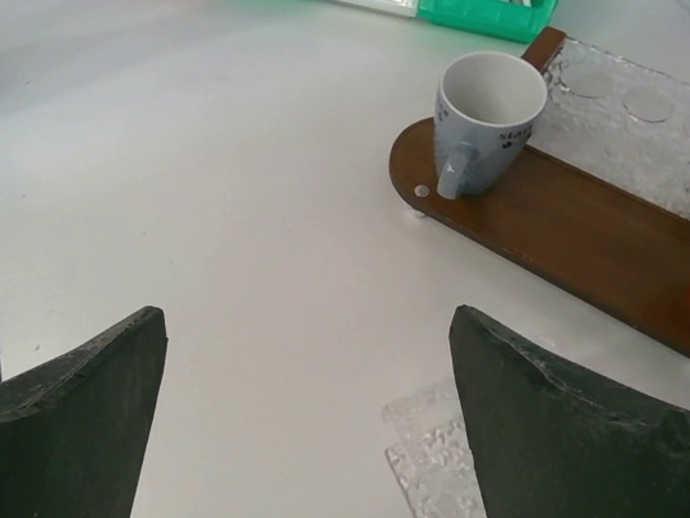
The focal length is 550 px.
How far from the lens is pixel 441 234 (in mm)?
436

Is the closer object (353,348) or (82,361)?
(82,361)

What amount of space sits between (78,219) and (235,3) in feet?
0.976

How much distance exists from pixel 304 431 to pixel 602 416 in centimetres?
29.9

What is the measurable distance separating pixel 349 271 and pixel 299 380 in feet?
0.300

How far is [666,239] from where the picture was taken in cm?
40.9

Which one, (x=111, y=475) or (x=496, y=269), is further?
(x=496, y=269)

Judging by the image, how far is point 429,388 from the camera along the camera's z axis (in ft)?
1.226

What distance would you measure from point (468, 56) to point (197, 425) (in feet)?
1.000

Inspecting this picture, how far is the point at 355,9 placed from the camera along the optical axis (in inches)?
22.69

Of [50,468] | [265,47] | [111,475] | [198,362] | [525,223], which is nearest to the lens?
[50,468]

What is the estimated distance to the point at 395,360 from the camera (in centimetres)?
38.4

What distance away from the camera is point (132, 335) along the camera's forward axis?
4.62 inches

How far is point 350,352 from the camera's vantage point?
38.6 centimetres

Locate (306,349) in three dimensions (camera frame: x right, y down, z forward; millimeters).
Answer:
(-28, 64, 386)

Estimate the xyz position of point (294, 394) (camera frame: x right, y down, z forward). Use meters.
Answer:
(-0.034, 0.091, 0.370)

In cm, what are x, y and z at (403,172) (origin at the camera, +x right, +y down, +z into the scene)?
(4.5, -6.8, 43.7)

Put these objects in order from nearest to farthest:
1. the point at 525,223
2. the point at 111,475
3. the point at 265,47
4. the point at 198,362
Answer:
the point at 111,475
the point at 198,362
the point at 525,223
the point at 265,47

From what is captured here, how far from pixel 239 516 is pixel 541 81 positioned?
1.092 feet

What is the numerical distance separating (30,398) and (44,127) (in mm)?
490

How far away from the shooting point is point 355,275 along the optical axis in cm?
41.7

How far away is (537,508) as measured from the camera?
0.096 meters

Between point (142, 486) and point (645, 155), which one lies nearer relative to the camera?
point (142, 486)
